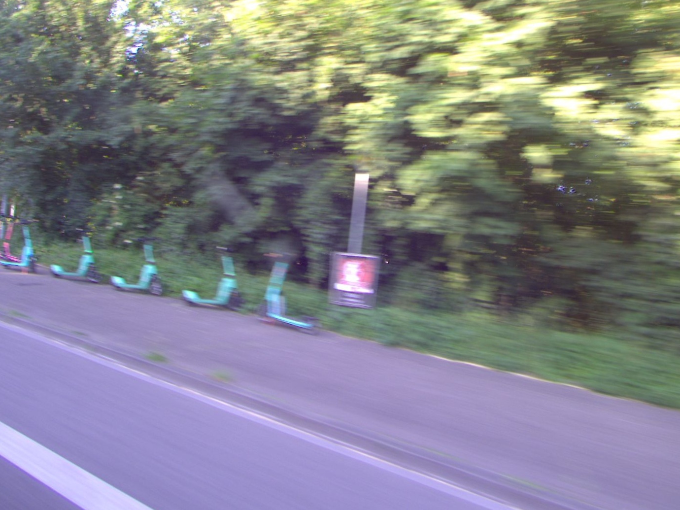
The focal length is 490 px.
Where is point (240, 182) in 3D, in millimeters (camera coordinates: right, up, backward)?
(-2536, 1774, -12372)

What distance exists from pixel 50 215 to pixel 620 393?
577 inches

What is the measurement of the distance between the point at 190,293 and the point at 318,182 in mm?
3289

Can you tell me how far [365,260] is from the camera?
8512 millimetres

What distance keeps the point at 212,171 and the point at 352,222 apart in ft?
11.0

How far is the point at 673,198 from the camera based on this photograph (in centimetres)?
677

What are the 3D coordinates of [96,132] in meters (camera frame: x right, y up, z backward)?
(-6.36, 3.07, -12.70)

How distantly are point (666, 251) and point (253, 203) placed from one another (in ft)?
28.0

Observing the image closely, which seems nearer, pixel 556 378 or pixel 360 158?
pixel 556 378

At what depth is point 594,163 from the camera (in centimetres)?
647

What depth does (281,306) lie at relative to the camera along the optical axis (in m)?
8.17

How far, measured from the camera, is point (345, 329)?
8121 millimetres

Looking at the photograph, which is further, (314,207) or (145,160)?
(145,160)

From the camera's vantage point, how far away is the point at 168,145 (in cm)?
1336

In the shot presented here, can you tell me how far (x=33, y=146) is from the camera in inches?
534

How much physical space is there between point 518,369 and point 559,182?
2716 millimetres

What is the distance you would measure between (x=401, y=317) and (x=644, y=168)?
377 centimetres

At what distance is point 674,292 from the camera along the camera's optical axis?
6860 millimetres

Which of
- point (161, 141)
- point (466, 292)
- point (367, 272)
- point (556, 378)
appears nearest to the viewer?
point (556, 378)

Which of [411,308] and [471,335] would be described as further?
[411,308]

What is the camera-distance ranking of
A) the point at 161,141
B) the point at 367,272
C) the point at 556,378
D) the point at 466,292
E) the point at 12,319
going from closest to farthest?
the point at 556,378 → the point at 12,319 → the point at 367,272 → the point at 466,292 → the point at 161,141

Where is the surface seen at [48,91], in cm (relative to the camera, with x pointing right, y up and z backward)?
(-750, 403, -1253)

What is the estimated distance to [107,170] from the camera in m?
14.3
